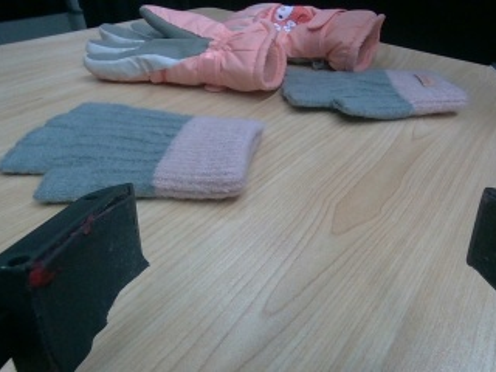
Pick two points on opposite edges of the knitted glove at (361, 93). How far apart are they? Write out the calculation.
Actual span ≈ 15.8 cm
Edges: (282, 92), (465, 95)
Span in pixels = √((465 - 282)² + (95 - 92)²) = 183 px
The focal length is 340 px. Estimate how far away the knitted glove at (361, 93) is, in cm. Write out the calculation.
Depth = focal length · actual span / span in pixels = 340 · 15.8 / 183 = 29.4 cm
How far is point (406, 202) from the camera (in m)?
0.20
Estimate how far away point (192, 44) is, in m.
0.31
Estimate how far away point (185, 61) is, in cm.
30.2
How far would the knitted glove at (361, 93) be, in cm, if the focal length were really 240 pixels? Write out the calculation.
Depth = focal length · actual span / span in pixels = 240 · 15.8 / 183 = 20.7 cm
